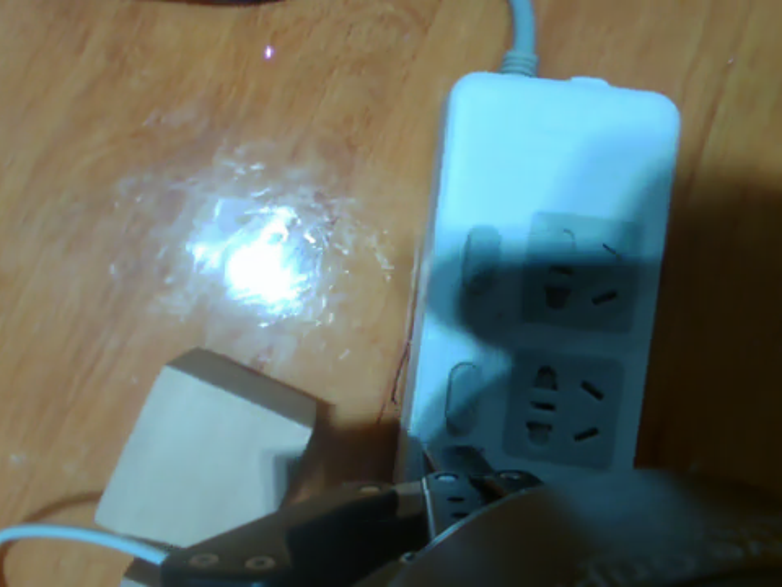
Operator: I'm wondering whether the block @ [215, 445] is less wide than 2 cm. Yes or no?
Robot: No.
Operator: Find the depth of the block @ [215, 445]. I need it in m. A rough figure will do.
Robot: 0.21 m.
